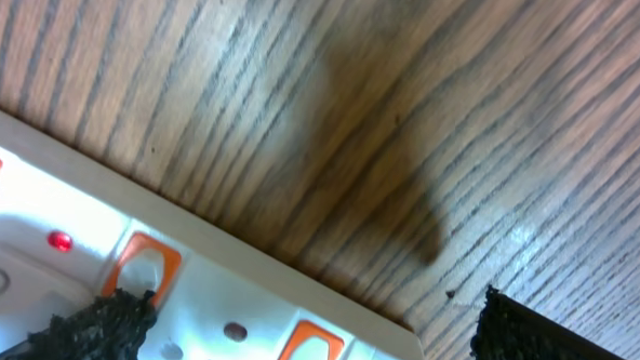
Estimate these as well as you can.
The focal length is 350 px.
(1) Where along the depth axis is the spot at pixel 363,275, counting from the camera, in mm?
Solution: It's roughly 118mm from the lens.
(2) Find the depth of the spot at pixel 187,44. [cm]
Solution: 9.7cm.
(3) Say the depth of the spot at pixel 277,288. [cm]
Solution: About 10.3cm from the camera.
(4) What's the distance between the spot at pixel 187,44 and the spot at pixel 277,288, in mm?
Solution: Roughly 74mm.
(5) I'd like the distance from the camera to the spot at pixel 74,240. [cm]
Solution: About 9.3cm from the camera.
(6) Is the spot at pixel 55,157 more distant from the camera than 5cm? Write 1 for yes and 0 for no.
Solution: 1
